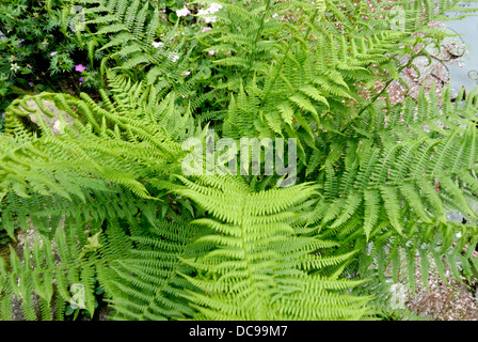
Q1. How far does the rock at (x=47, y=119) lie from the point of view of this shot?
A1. 1.39 m

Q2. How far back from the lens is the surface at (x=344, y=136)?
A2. 1.24 m

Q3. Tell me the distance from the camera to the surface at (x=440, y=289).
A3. 1.39 m

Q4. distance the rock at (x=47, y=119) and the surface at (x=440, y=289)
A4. 1.38 m

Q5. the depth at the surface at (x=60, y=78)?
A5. 1.54 m

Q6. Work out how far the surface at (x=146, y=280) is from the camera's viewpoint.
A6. 1.01 m

